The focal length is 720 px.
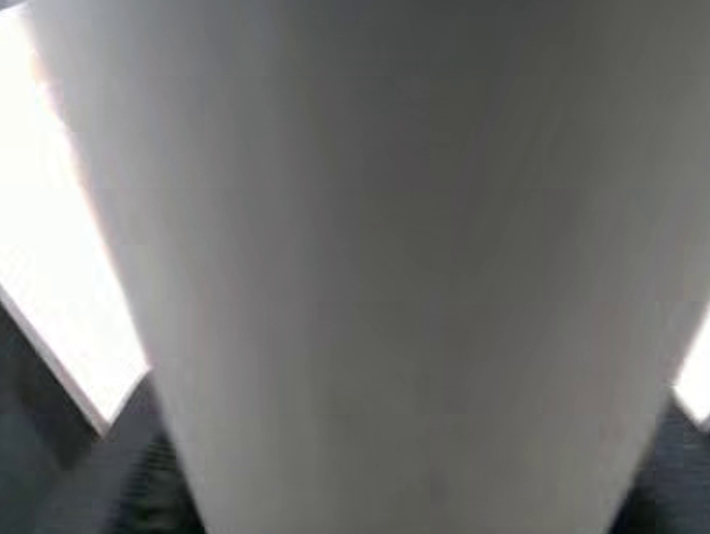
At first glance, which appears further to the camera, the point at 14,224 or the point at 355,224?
the point at 14,224

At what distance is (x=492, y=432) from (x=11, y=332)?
243 millimetres

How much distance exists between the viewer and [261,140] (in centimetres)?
4.3

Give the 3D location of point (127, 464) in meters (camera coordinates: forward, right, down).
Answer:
(0.066, -0.022, 0.019)

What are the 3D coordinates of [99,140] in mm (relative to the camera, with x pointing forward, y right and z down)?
(48, -17, -9)

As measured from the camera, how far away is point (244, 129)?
4.3 cm

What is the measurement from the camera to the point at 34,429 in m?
0.23

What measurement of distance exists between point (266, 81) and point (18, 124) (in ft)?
1.02

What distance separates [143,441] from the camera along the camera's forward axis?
6.9 cm

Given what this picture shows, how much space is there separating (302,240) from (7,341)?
241 millimetres

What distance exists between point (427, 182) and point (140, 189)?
0.02 m

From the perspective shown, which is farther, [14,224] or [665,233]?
[14,224]

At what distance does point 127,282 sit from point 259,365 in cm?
1.3

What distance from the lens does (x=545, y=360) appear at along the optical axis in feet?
0.17

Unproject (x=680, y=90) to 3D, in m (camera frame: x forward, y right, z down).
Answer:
(0.042, 0.019, -0.010)

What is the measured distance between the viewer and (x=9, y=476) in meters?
0.21

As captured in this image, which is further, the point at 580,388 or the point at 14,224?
the point at 14,224

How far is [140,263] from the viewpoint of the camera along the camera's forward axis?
0.05 meters

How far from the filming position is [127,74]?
43mm

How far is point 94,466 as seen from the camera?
2.67 inches

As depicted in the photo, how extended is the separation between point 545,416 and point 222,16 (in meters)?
0.04
